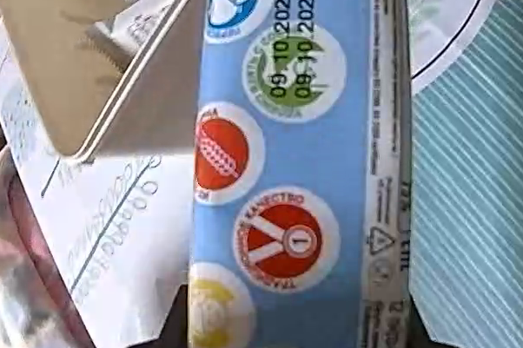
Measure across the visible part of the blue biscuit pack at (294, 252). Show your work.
Physical size ≈ 3.8 cm
Opposite edges: (191, 251), (408, 255)
Size in pixels = √((408 - 191)² + (255 - 251)²) = 217 px
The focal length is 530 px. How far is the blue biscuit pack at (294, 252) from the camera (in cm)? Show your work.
Distance = focal length · physical size / size in pixels = 530 · 3.8 / 217 = 9.3 cm
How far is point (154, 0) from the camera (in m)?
0.282
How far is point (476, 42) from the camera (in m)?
0.217
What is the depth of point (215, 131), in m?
0.094
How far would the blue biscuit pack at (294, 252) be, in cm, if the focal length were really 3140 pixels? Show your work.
Distance = focal length · physical size / size in pixels = 3140 · 3.8 / 217 = 55.0 cm
